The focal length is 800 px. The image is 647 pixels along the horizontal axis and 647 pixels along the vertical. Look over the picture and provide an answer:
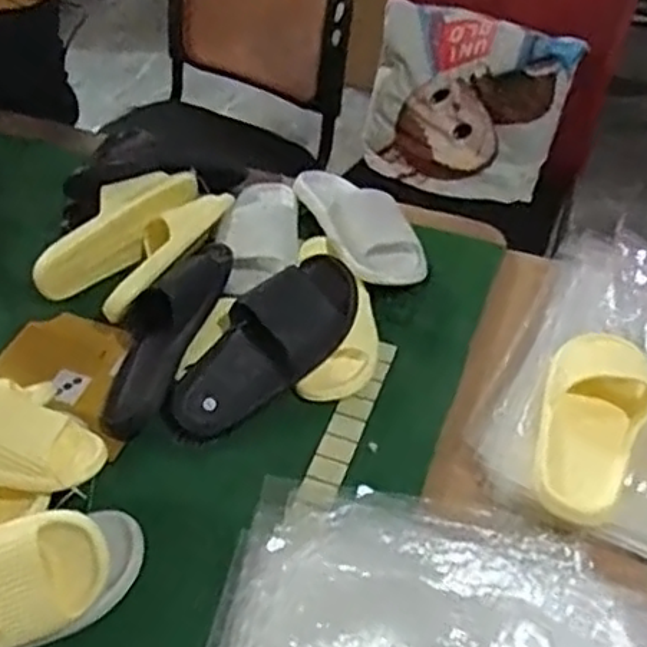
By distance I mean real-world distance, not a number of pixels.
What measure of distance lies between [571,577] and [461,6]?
3.534 feet

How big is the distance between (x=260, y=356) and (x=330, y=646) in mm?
331

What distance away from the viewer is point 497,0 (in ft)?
4.73

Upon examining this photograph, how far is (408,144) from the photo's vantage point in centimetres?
153.4

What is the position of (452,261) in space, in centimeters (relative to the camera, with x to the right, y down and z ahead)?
(17.0, -8.1, 108.3)

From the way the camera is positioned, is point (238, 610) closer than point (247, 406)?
Yes

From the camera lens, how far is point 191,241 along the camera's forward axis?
0.97m

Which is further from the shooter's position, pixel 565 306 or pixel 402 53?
pixel 402 53

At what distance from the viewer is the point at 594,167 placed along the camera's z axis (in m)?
2.32

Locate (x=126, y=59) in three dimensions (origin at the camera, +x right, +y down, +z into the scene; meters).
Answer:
(-0.636, -0.852, 2.583)

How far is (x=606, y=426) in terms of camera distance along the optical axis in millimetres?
819

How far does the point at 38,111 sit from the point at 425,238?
76.2 centimetres

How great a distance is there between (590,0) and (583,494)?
948mm

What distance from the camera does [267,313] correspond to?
887mm

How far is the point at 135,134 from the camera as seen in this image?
3.585 feet

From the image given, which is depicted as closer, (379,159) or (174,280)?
(174,280)

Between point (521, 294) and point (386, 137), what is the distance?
24.55 inches

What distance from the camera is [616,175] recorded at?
2313 millimetres

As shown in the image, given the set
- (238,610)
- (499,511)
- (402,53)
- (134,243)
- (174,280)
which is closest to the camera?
(238,610)

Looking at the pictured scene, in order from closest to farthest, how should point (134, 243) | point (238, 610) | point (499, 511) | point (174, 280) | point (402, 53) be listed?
point (238, 610) → point (499, 511) → point (174, 280) → point (134, 243) → point (402, 53)

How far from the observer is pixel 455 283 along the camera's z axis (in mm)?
1077

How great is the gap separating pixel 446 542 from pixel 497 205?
87.3 cm

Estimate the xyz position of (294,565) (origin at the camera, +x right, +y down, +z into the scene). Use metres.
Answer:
(-0.026, 0.219, 0.723)
